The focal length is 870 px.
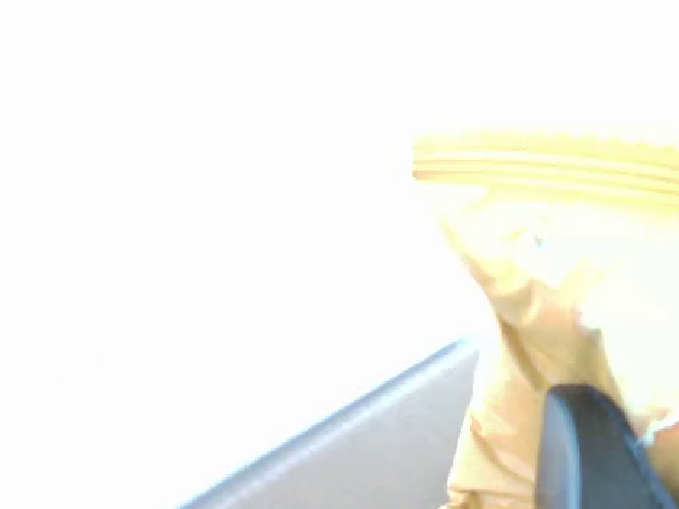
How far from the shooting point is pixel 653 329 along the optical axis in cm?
10.5

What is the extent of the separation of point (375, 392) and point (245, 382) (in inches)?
2.33

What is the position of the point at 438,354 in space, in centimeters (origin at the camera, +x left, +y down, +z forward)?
(-4.8, 4.8, 42.0)

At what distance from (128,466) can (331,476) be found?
89 millimetres

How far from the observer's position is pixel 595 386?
4.32 inches

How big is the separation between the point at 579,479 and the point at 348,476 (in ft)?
1.04

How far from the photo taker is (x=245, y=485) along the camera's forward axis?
13.69 inches

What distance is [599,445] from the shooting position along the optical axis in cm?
9.4

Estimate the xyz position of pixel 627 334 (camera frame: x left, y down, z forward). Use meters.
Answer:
(-0.034, 0.010, 0.105)

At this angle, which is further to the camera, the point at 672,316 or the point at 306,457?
the point at 306,457

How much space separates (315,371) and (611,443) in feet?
0.98

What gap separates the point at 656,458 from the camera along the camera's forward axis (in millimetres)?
98

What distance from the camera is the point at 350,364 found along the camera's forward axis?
397 millimetres

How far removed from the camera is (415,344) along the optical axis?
1.354ft

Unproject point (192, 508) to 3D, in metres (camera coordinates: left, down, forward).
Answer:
(0.056, 0.097, 0.338)

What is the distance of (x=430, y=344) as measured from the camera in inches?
16.29

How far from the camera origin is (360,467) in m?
0.40

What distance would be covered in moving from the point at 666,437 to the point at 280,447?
278 mm

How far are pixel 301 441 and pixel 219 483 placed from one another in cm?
3.9
